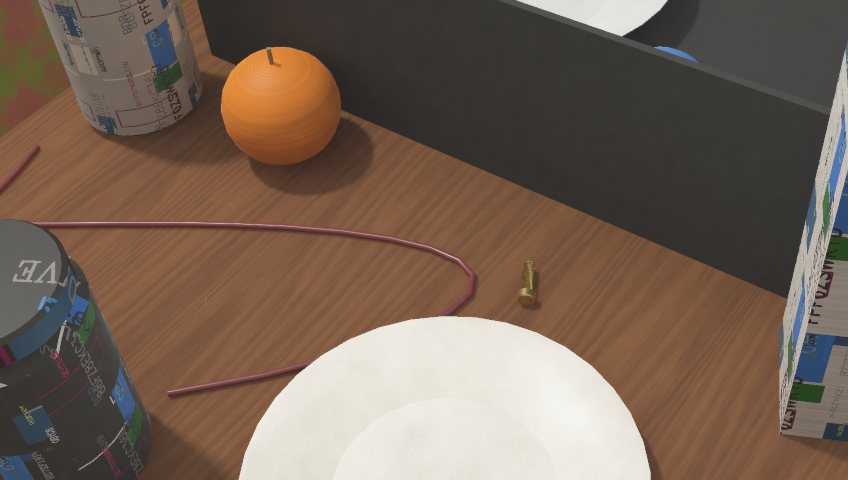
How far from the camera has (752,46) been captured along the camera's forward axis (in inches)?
27.57

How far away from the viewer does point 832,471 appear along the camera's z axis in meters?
0.510

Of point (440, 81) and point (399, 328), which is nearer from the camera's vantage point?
point (399, 328)

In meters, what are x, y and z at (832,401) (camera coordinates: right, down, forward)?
(0.173, 0.069, 0.499)

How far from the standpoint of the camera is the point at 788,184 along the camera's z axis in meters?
0.525

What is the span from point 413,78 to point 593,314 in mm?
163

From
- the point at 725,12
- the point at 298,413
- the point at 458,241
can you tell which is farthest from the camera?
the point at 725,12

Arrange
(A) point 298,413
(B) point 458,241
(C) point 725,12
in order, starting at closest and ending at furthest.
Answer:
1. (A) point 298,413
2. (B) point 458,241
3. (C) point 725,12

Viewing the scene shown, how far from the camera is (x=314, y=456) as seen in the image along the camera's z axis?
52.6cm

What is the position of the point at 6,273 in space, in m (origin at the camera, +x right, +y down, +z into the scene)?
(-0.161, 0.013, 0.455)

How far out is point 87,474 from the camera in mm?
499

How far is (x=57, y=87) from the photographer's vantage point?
116.4cm

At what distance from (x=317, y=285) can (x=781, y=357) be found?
0.757 ft

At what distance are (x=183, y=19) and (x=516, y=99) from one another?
8.21 inches

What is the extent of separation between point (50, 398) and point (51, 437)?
0.023 metres

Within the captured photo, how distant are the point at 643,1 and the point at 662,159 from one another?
0.601ft

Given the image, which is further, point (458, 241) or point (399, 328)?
point (458, 241)

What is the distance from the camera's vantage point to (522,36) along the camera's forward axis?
0.564 metres

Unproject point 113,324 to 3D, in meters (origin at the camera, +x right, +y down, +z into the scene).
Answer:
(-0.158, 0.043, 0.599)

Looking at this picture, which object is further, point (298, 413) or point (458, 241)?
point (458, 241)

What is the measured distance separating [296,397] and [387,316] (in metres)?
0.071

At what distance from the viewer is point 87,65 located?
0.651 meters

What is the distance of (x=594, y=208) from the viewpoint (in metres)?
0.617
